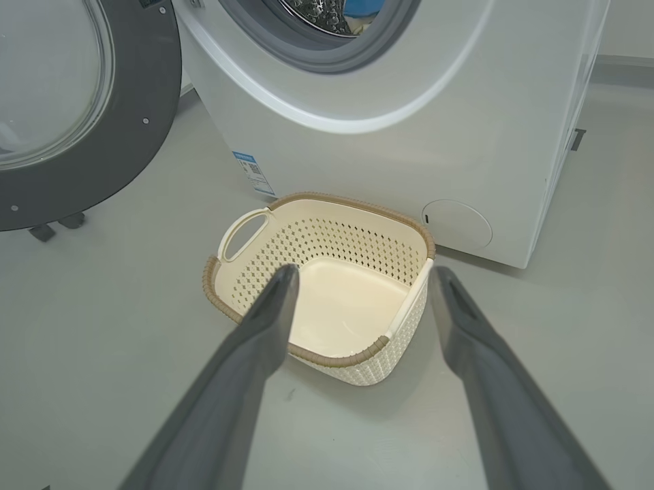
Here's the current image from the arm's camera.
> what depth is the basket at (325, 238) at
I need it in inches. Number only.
23.4
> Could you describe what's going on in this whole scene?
An empty cream-colored basket with a tan rim sits on a gray floor in front of a white washing machine. The machine's round door is swung open to the left, and some fabric is visible inside the drum. Two dark gripper fingers reach in from the bottom of the view.
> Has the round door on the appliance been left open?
Yes, it's open.
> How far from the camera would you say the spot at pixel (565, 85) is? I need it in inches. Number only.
11.8
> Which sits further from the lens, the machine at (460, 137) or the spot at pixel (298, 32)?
spot at pixel (298, 32)
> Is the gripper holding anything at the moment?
No, nothing.
